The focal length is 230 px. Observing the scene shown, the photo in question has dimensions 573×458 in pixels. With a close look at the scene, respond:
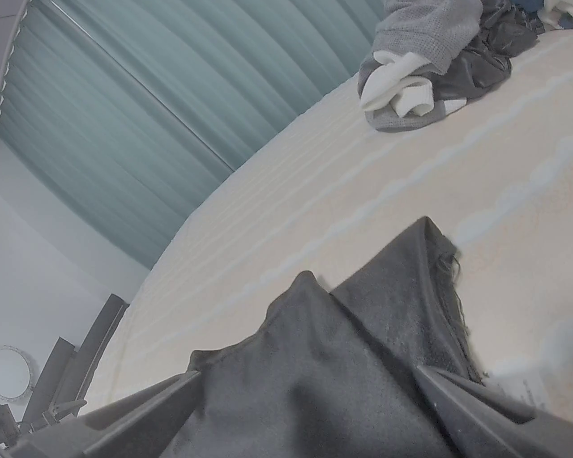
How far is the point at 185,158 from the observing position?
1.61m

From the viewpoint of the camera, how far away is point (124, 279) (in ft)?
6.90

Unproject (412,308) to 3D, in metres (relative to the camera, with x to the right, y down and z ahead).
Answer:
(0.060, 0.037, 0.097)

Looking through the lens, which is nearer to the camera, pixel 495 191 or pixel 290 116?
pixel 495 191

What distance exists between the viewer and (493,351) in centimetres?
6.3

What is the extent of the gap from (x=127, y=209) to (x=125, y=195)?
5.87 inches

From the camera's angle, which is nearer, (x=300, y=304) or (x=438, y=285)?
(x=438, y=285)

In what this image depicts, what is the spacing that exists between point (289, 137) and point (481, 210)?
2.402 feet

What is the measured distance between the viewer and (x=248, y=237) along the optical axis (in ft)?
1.13

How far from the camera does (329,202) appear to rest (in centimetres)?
24.1

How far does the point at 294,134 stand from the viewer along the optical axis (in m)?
0.75

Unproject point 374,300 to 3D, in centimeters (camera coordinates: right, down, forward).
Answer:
(4.6, 3.7, 11.3)

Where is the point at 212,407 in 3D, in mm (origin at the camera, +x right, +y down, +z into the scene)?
(-55, 124, 132)

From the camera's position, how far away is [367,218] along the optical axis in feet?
0.59

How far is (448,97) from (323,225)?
0.19m

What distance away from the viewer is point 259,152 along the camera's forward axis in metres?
1.11

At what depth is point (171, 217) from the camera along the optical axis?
193.3cm

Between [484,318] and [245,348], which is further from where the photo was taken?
[245,348]

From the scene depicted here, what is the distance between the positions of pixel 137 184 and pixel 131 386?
6.032 ft

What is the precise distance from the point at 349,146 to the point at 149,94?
1.66 m

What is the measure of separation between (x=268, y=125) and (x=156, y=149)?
2.786ft

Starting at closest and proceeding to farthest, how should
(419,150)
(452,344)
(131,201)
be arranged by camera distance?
(452,344), (419,150), (131,201)

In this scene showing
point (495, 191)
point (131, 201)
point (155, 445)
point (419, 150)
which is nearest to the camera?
point (155, 445)
